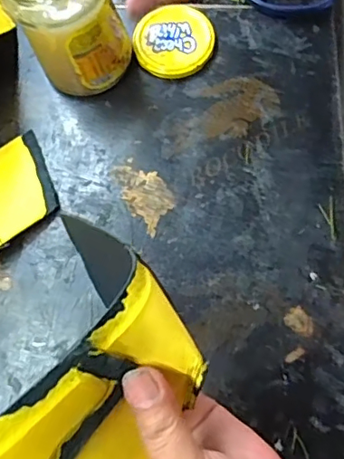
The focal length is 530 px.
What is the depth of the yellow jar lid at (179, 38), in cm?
47.2
